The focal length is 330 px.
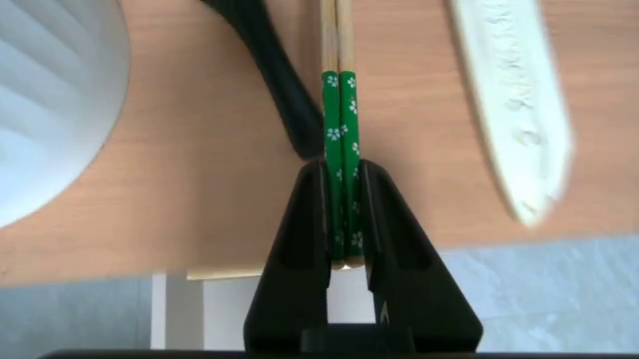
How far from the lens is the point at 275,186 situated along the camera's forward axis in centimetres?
18.6

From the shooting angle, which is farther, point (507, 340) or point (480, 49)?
point (507, 340)

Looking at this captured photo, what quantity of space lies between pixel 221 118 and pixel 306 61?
0.207 feet

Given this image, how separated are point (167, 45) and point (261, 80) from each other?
0.209 feet

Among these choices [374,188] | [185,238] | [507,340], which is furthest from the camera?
[507,340]

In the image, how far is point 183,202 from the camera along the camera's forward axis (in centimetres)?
18.3

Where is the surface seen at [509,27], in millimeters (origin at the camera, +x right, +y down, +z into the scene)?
(121, -97, 208)

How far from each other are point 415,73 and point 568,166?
104 mm

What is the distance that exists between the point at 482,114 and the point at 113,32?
21.6 cm

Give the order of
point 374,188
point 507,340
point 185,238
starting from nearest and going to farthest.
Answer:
point 374,188, point 185,238, point 507,340

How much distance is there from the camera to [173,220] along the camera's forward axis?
0.595 ft

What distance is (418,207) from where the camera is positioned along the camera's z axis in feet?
0.600

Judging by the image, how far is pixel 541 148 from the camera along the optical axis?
19.0 cm

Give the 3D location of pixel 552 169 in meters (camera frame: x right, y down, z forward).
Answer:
(0.135, -0.006, 0.188)

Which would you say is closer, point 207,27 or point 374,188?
point 374,188

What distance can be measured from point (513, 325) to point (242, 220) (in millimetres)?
980

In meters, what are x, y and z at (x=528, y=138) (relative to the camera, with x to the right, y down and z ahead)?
(0.122, -0.024, 0.191)

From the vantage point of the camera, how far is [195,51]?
0.203 meters

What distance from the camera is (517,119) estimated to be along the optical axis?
7.58 inches

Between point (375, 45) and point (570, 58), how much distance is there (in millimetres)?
125

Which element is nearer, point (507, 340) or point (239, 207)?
point (239, 207)

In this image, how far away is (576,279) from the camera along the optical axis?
0.907 meters

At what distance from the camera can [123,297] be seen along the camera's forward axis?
0.895 m
